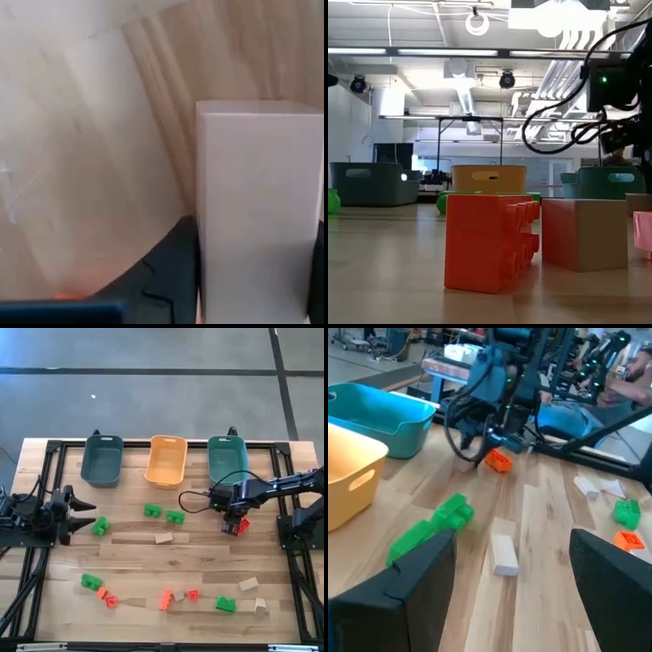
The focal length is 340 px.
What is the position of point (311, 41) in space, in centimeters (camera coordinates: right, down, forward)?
(4.6, -3.7, 9.9)

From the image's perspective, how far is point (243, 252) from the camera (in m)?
0.082

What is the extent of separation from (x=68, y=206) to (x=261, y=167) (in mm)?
64

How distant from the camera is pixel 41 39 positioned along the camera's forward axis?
0.100 m

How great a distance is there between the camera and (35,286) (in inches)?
4.66

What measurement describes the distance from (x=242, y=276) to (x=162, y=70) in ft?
0.206

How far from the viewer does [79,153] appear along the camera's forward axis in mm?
108

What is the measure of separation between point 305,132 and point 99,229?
0.073 metres

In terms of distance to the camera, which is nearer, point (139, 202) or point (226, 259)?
point (226, 259)

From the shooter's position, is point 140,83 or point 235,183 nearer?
point 235,183

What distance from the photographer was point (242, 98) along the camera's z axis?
103 millimetres

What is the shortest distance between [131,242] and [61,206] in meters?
0.025

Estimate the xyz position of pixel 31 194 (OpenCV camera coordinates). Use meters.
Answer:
(-0.040, 0.010, 0.111)

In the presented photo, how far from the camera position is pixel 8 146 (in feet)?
0.351

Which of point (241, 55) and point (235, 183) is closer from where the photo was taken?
point (235, 183)

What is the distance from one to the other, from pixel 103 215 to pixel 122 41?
0.054 m

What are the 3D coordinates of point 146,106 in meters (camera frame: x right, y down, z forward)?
(-0.004, -0.017, 0.104)

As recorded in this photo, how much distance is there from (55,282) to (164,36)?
0.286 ft

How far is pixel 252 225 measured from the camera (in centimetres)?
8.0

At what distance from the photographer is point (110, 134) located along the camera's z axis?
106 mm

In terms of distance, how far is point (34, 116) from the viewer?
0.105 m
